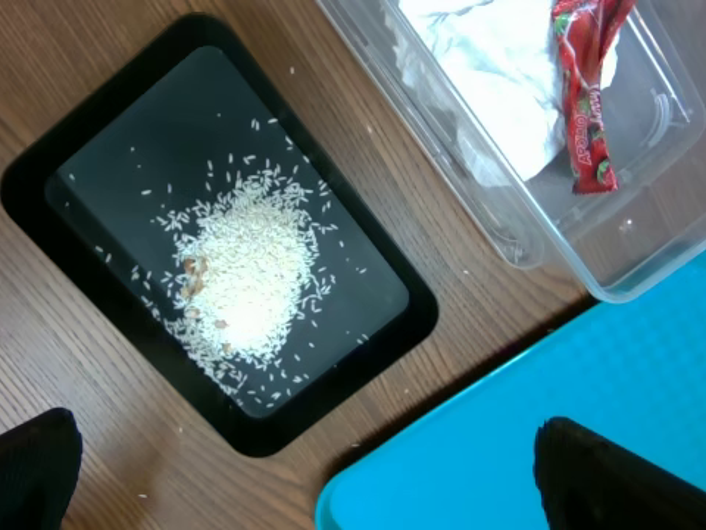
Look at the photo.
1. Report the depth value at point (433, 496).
Maybe 43.0 centimeters.
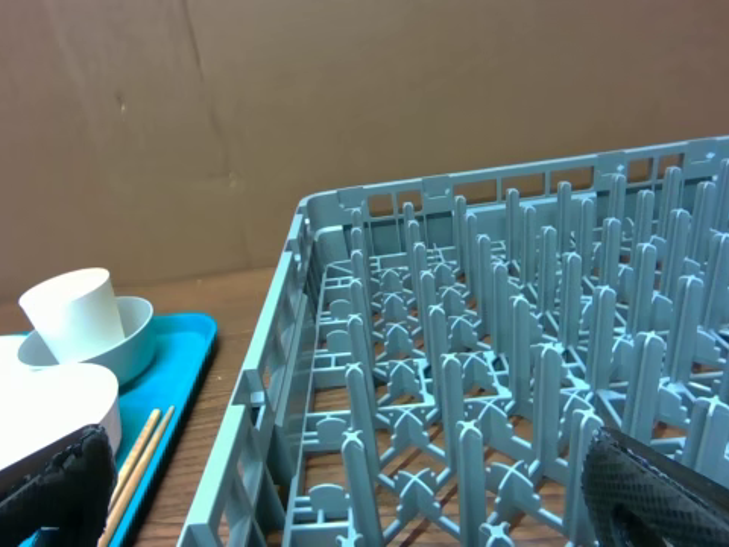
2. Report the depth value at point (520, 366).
Maybe 34.5 centimeters.
